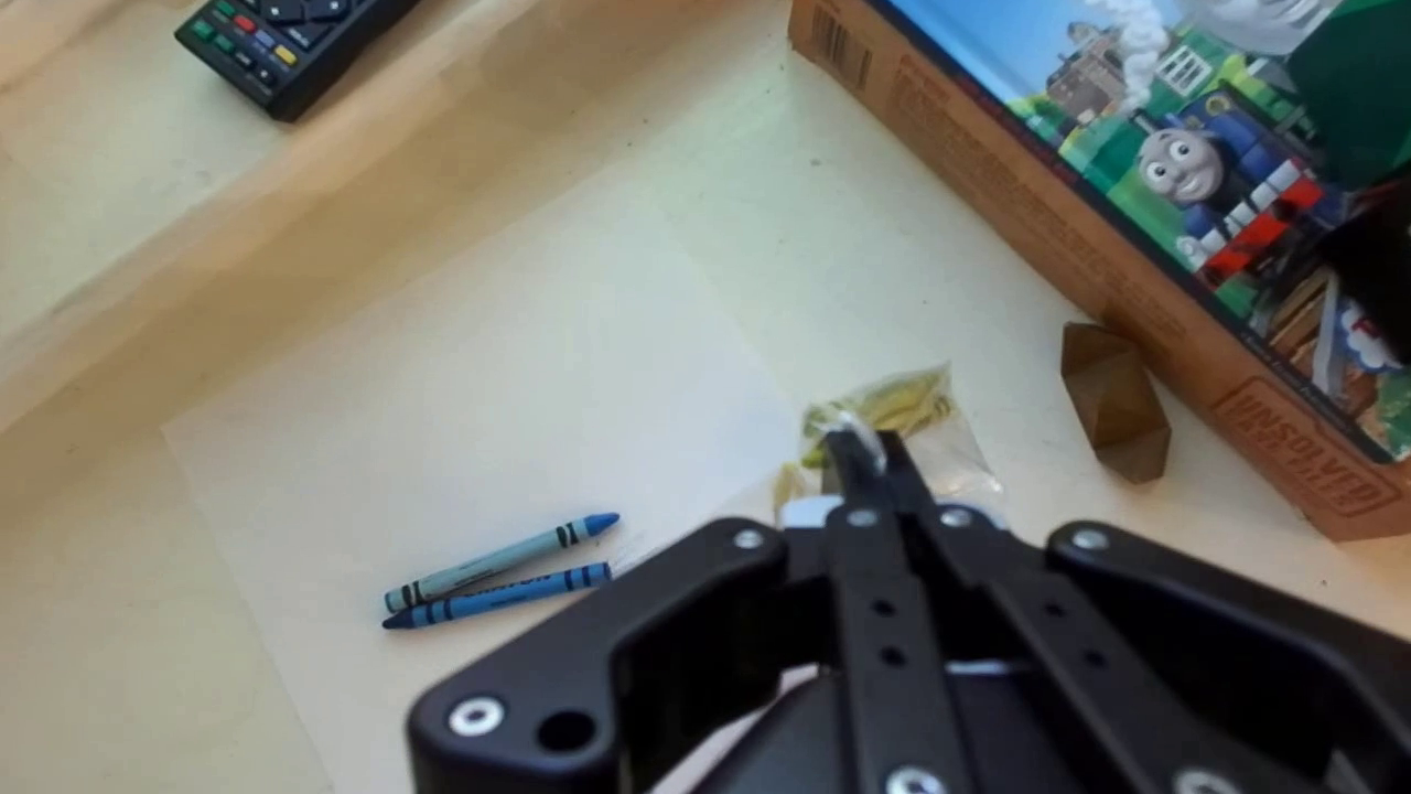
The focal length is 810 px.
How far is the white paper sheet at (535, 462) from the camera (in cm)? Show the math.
Physical span ~ 21.6 cm
Opposite edges: (258, 624), (744, 342)
Span in pixels = sqrt((744 - 258)**2 + (624 - 342)**2) = 562 px
Distance = focal length * physical span / span in pixels = 810 * 21.6 / 562 = 31.1 cm
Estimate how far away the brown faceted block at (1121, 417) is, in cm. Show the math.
Physical span ~ 6.2 cm
Opposite edges: (1082, 324), (1149, 480)
Span in pixels = sqrt((1149 - 1082)**2 + (480 - 324)**2) = 170 px
Distance = focal length * physical span / span in pixels = 810 * 6.2 / 170 = 29.5 cm
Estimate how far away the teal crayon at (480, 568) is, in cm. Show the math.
Physical span ~ 9.1 cm
Opposite edges: (385, 604), (618, 517)
Span in pixels = sqrt((618 - 385)**2 + (604 - 517)**2) = 249 px
Distance = focal length * physical span / span in pixels = 810 * 9.1 / 249 = 29.6 cm
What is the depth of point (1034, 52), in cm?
28.3
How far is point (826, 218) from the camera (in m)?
0.339
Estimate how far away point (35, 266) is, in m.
0.266
